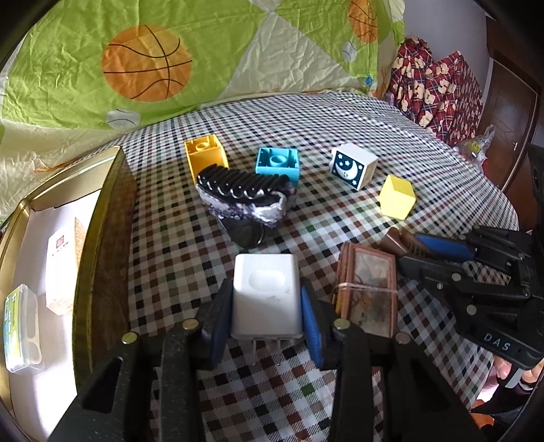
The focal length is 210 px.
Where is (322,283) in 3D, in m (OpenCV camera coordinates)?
(0.037, 0.034, 0.131)

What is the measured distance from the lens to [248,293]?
10.6cm

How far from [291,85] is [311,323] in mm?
489

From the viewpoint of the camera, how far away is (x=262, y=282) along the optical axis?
10.9 cm

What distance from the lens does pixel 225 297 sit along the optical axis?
10.0cm

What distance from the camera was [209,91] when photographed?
1.052 feet

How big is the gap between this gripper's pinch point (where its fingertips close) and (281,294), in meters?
0.026

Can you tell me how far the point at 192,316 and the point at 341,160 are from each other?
18.7 centimetres

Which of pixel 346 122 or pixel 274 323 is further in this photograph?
pixel 346 122

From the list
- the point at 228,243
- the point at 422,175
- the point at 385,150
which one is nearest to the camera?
the point at 228,243

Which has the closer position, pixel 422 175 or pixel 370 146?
pixel 422 175

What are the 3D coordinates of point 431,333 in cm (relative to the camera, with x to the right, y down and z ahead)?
(11.9, 7.2, 10.1)

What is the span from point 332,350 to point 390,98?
83.8 cm

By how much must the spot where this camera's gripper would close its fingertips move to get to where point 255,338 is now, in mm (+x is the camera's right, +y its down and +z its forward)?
(-5, 21, -32)

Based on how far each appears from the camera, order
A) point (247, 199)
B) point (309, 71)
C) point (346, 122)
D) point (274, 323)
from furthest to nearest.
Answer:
point (309, 71) > point (346, 122) > point (247, 199) > point (274, 323)

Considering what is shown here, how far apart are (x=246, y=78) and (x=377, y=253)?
15.78 inches

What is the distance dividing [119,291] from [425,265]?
8.14 inches

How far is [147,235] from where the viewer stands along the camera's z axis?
156 millimetres

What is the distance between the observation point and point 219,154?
16.7 centimetres

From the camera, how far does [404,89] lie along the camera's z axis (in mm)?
489

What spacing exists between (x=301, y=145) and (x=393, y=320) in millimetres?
227

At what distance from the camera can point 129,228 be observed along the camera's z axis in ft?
0.513

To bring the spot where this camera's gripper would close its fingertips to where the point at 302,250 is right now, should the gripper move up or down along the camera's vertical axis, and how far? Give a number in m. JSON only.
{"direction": "up", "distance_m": 0.022}

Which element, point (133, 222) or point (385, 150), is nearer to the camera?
point (133, 222)

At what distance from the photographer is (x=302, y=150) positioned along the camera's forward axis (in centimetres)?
24.0

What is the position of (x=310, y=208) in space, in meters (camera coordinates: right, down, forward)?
(0.039, -0.021, 0.175)

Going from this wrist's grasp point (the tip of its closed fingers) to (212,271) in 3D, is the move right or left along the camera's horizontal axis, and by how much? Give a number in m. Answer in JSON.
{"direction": "left", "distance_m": 0.036}
